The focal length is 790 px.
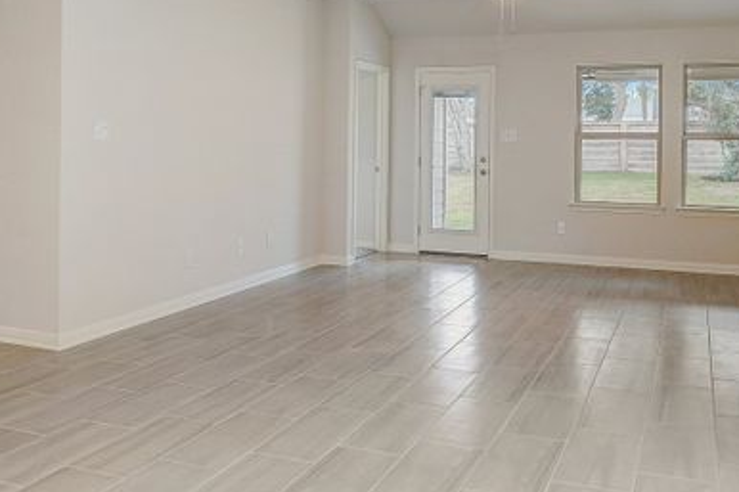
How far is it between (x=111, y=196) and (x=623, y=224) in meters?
5.38

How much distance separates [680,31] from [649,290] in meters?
2.83

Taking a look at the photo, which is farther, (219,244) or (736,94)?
(736,94)

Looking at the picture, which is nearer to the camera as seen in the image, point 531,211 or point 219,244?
point 219,244

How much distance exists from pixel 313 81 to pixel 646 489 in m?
5.62

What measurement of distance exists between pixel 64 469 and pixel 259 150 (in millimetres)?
4120

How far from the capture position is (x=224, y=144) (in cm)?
648

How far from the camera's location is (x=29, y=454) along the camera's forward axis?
11.2 feet

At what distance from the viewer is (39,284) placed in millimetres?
5018

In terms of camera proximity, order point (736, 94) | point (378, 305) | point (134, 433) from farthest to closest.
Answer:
1. point (736, 94)
2. point (378, 305)
3. point (134, 433)

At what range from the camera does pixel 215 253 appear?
6.47m

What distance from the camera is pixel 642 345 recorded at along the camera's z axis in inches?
203

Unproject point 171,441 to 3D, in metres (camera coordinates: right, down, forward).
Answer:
(-0.83, 0.80, 3.54)

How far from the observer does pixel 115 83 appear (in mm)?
5221

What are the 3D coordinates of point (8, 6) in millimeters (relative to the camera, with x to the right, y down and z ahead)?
(-2263, -1520, 4881)

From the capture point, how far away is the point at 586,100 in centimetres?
839

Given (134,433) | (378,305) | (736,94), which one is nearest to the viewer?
(134,433)

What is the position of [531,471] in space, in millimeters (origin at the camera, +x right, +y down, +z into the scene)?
(646, 869, 3242)

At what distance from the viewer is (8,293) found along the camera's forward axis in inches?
202

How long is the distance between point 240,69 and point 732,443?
4.68m

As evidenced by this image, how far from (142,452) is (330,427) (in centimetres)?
81

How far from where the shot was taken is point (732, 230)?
794cm

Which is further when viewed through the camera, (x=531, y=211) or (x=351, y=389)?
(x=531, y=211)
